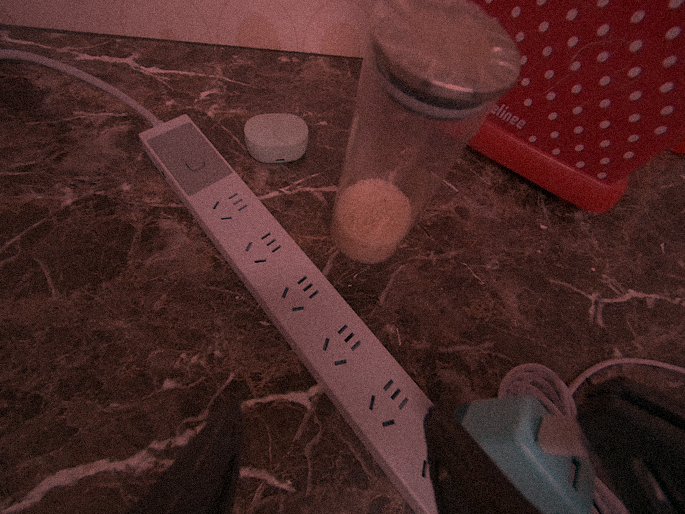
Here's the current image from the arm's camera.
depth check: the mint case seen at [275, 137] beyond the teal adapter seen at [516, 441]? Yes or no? Yes
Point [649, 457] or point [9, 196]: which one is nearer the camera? Of point [9, 196] and point [649, 457], the one nearer the lens is point [649, 457].
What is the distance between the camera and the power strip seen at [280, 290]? Relative to the camera, the power strip seen at [280, 290] sits at a depth of 19 centimetres.
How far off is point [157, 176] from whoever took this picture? Along the camera's viewing axis, point [157, 176] is 25 centimetres out.
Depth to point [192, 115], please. By my estimate, point [192, 115] is 29 centimetres from the camera.
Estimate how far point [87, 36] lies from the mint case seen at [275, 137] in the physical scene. The 3D distance between the mint case seen at [275, 137] and point [87, 36] comes to 27 centimetres.
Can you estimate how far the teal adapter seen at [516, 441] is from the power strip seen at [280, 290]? The direct distance between the power strip seen at [280, 290] and the teal adapter seen at [516, 441] works out to 14 centimetres.
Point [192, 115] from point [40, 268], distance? distance from point [192, 115] to point [40, 268] is roughly 18 centimetres
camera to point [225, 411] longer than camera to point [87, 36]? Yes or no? No
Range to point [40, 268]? Point [40, 268] is at a depth of 20 centimetres.
